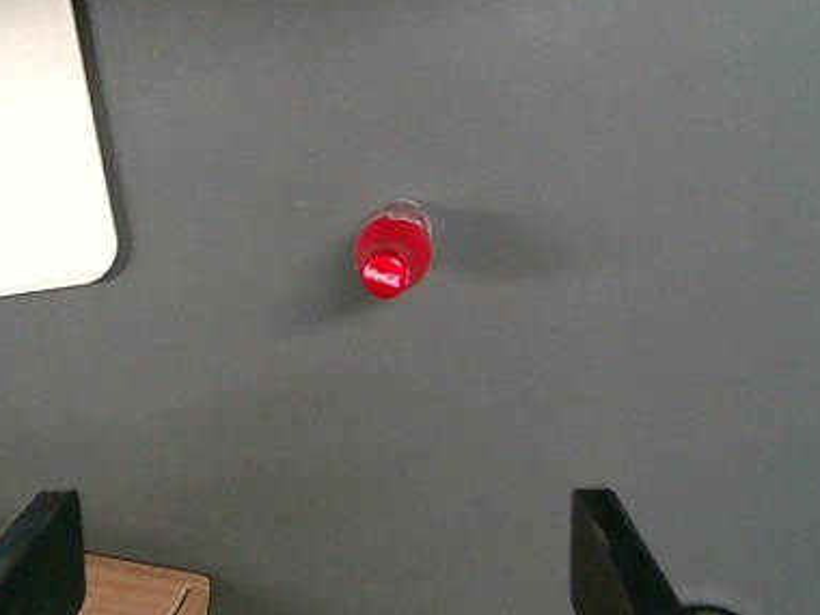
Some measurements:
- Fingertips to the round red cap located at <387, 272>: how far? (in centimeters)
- Approximately 32.3 cm
